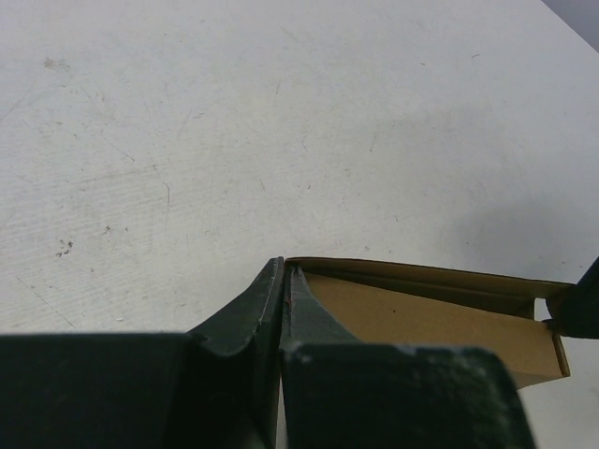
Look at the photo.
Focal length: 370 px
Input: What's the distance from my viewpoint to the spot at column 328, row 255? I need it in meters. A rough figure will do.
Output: Close to 0.25 meters.
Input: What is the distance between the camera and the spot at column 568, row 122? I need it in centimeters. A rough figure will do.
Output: Somewhere near 38 centimeters.
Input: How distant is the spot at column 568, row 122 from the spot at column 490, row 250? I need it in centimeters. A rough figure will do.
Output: 21 centimeters
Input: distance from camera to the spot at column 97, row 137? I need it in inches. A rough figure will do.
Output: It's 11 inches away.
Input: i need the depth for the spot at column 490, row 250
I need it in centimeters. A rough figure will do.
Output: I'd say 28 centimeters.
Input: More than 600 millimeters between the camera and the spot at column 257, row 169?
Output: No
